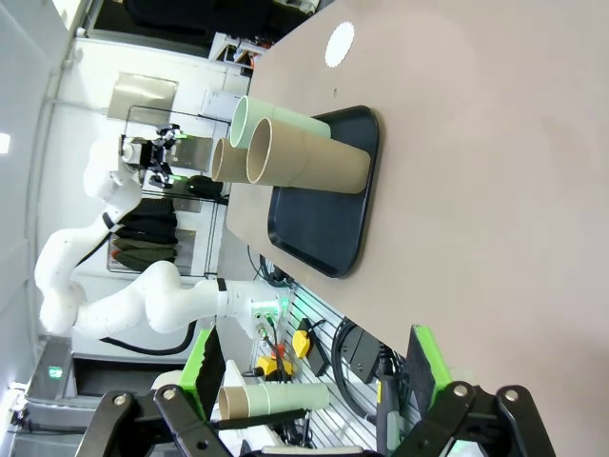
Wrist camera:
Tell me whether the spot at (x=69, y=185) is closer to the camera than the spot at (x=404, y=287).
No.
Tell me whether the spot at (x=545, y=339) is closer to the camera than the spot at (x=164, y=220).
Yes.
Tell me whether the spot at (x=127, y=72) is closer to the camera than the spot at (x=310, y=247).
No.
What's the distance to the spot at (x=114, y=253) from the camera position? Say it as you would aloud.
Three hundred sixty-seven centimetres.
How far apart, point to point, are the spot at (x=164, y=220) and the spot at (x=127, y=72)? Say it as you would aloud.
One hundred eighty-nine centimetres.
